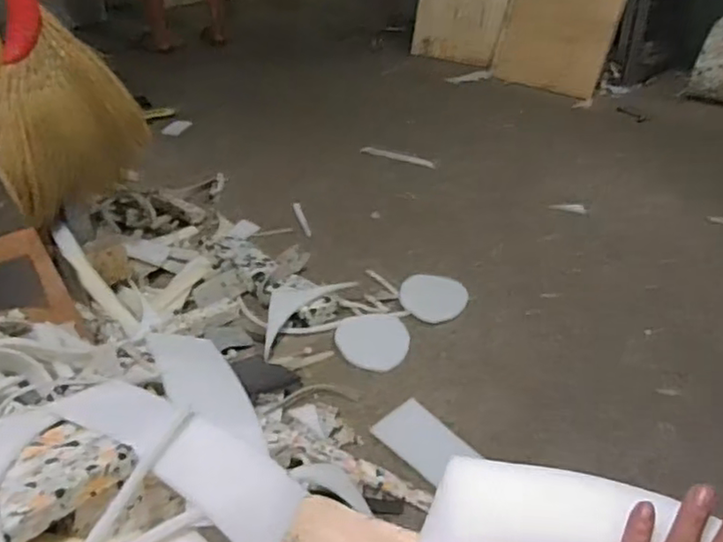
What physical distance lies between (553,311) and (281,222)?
2.621ft

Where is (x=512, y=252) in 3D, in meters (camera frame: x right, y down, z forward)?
(0.393, -0.050, 1.592)

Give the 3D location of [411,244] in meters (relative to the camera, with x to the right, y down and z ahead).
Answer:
(0.135, -0.070, 1.648)

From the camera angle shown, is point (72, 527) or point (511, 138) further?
point (511, 138)

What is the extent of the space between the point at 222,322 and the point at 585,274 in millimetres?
850

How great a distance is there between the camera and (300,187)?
6.390 feet

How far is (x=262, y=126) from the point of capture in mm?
2421

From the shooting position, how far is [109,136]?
48.92 inches

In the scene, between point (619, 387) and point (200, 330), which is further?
point (200, 330)

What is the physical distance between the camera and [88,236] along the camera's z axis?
1.304 metres

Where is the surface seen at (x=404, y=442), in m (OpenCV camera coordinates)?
(0.074, 0.293, 1.059)

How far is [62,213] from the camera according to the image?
4.155 ft

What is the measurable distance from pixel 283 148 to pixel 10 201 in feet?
3.954

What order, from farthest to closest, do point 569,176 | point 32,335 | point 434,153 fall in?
point 434,153
point 569,176
point 32,335

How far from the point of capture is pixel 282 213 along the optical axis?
1.818 m

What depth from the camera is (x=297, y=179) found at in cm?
199.3

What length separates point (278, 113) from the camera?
2589mm

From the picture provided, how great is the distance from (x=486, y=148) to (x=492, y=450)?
4.428 feet

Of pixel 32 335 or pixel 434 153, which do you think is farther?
pixel 434 153

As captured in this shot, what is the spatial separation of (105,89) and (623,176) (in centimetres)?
155.3

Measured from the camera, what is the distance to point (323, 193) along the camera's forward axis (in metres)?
1.913

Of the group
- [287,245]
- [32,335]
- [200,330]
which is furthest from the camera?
[287,245]

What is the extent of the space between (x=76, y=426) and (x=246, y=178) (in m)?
1.255
